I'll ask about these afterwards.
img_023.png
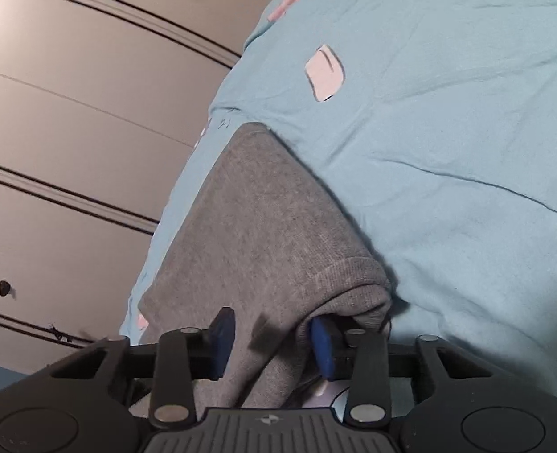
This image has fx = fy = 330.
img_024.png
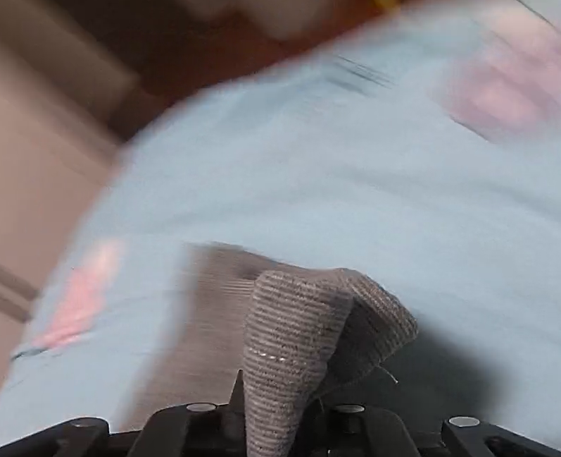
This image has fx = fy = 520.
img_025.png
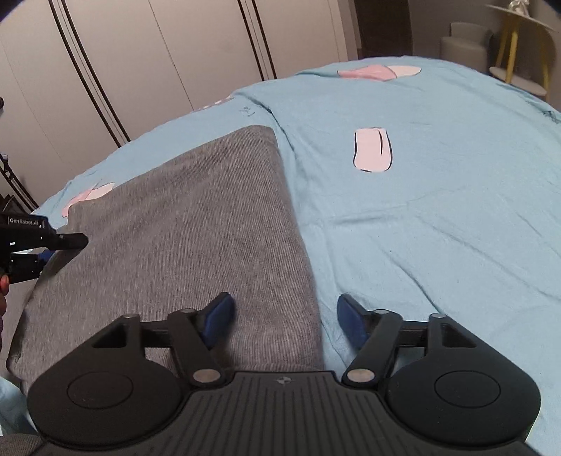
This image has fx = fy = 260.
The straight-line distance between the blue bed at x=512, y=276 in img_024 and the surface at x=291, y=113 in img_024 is 21 centimetres.
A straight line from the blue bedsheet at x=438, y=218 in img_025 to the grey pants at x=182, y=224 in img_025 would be 20 centimetres long.
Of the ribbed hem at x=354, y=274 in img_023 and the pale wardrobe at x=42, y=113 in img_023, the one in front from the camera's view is the ribbed hem.
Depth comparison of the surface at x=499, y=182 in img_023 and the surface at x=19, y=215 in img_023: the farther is the surface at x=19, y=215 in img_023.
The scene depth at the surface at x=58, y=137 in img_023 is 118 centimetres.
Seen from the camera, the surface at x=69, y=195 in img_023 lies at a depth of 131 centimetres.
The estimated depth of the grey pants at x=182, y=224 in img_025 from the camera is 20 centimetres.
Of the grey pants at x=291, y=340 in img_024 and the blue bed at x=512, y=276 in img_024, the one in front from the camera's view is the grey pants.
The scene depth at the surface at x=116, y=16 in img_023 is 106 centimetres.
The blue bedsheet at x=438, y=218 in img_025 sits 18 centimetres from the camera.
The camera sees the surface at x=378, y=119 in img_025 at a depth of 29 centimetres.
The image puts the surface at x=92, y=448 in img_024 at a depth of 8 centimetres.
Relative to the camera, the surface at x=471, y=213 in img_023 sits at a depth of 14 centimetres.
